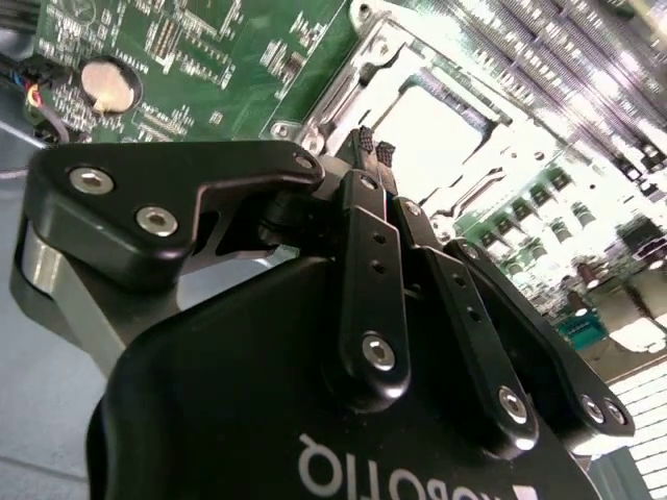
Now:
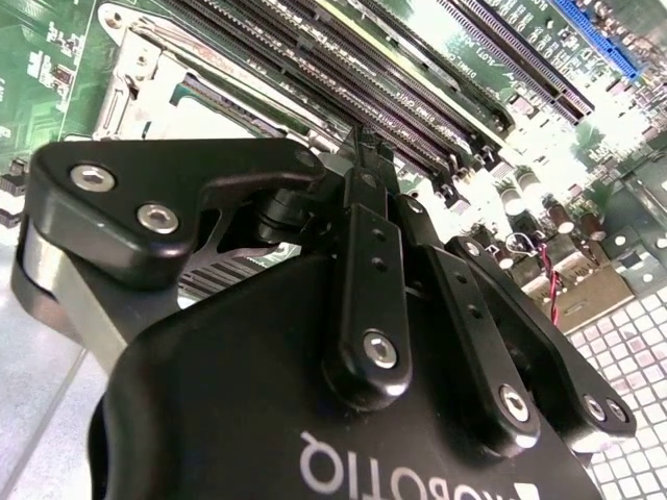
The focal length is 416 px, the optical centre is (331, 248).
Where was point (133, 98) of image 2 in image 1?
[362, 86]
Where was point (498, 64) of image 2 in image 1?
out of view
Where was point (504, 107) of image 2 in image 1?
out of view
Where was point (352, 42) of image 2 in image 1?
[588, 37]
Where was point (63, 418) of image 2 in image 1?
hidden
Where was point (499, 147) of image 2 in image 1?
out of view
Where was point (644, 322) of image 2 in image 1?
out of view
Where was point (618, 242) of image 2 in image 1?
out of view
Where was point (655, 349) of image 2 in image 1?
out of view
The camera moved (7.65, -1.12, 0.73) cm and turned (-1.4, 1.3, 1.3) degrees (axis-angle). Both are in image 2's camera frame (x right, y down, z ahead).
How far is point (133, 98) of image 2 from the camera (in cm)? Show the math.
Match in image 1: (362, 86)
Lens distortion: small
With the camera's turn undone = (362, 86) rotated by (1.4, -1.3, -1.3) degrees = (349, 74)
Shift in x = 349 − 133 = 216 px
Pixels from centre = 349 − 331 = 18 px
Depth = (focal length × move right − pixels from centre × move ahead) / shift = (416 × 7.65 − 18 × 0.73) / 216 = (3182.4 − 13.14) / 216 = 3169.26 / 216 = 14.7 cm
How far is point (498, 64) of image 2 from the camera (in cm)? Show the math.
Match in image 1: out of view, so can't triangulate
Depth by eye ≈ 13.9 cm
